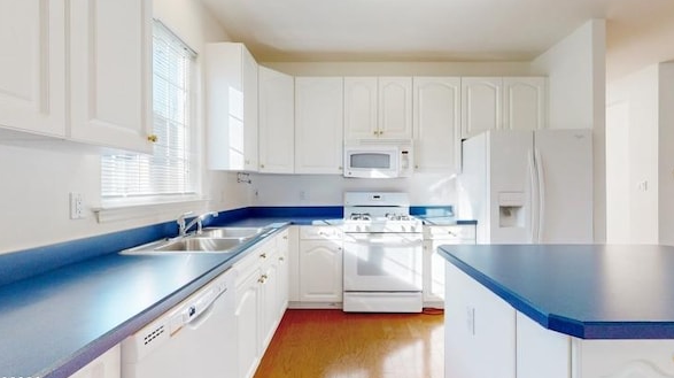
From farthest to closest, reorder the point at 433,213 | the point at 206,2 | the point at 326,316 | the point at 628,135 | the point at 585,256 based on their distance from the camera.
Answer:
the point at 628,135 → the point at 433,213 → the point at 326,316 → the point at 206,2 → the point at 585,256

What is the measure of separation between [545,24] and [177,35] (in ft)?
9.64

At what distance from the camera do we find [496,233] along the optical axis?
9.19ft

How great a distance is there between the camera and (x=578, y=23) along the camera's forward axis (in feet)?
9.15

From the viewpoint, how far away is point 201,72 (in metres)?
2.56

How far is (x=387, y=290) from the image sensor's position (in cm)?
309

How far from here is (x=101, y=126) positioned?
3.74 feet

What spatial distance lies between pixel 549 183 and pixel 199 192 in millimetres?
2791

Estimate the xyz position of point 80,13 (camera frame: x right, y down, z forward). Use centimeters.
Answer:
(-79, -54, 105)

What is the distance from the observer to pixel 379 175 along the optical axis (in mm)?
3370

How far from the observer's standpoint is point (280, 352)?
243cm

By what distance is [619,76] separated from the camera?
414cm

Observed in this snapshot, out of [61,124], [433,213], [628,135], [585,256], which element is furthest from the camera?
[628,135]

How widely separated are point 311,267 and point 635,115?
4.48 meters

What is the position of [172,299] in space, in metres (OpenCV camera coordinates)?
(-0.51, 0.34, 1.05)

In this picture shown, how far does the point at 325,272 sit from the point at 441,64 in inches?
100

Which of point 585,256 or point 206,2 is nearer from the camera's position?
point 585,256

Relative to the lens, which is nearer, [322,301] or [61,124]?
[61,124]

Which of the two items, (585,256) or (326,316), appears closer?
(585,256)

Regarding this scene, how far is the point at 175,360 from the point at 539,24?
11.3ft

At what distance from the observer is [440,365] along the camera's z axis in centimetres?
224

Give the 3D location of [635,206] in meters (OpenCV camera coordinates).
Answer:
(3.79, 0.22, 4.11)

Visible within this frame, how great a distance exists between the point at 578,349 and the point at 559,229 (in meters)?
2.30
